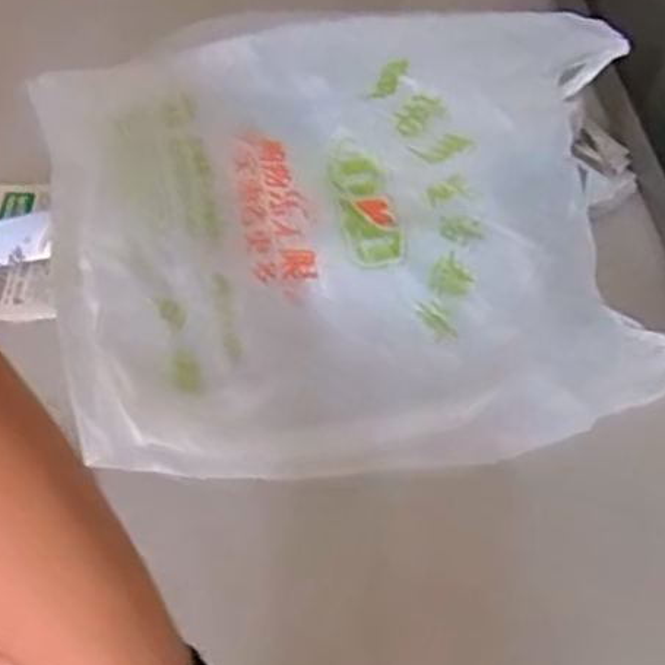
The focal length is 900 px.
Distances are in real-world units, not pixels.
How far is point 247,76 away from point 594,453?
337 mm

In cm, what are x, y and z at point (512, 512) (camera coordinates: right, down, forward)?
(11.3, 11.3, 57.8)

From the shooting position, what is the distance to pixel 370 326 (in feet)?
1.981

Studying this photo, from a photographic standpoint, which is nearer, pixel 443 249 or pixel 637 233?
pixel 443 249

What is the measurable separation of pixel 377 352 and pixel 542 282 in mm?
125

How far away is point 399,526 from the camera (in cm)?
57.3

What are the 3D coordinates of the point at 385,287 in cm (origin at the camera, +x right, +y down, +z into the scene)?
(3.5, -3.1, 60.9)

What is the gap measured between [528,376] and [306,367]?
0.491ft

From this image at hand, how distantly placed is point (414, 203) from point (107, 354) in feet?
0.747

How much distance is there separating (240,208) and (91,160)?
0.101 metres

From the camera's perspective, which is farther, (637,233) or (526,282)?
(637,233)

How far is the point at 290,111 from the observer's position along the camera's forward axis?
59.8cm

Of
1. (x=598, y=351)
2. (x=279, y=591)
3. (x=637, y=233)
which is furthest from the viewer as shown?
(x=637, y=233)

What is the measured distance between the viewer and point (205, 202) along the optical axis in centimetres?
57.6

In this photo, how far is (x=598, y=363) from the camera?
0.615 meters

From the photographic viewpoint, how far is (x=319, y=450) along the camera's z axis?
0.586 m

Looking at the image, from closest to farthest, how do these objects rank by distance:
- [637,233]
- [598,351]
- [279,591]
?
[279,591]
[598,351]
[637,233]

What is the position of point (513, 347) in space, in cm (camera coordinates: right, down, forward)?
(12.2, 0.9, 61.6)

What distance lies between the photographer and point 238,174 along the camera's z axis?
57.6 centimetres

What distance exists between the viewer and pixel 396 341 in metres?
0.609

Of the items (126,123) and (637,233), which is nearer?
(126,123)

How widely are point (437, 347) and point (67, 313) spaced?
0.801ft

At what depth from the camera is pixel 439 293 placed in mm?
618
